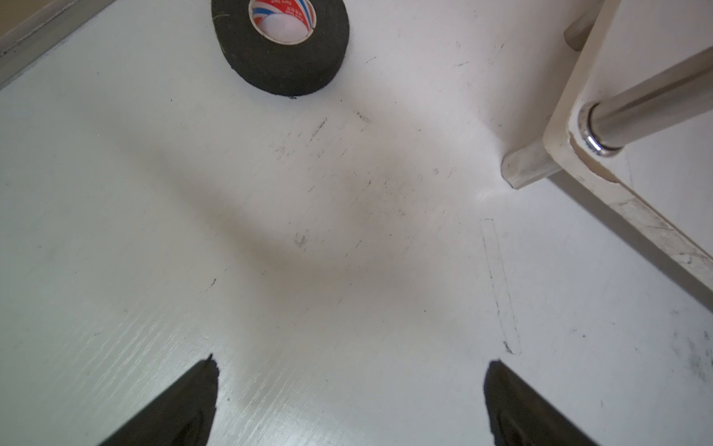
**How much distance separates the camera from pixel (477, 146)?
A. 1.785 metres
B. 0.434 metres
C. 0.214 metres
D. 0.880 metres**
C

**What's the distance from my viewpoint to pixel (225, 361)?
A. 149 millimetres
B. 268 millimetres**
A

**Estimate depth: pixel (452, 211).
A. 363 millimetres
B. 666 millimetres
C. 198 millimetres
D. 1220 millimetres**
C

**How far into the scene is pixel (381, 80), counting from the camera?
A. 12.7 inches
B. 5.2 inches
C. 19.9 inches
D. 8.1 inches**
D

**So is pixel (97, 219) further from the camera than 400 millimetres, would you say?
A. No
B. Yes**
A

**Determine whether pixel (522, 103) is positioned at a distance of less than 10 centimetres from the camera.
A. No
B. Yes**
A

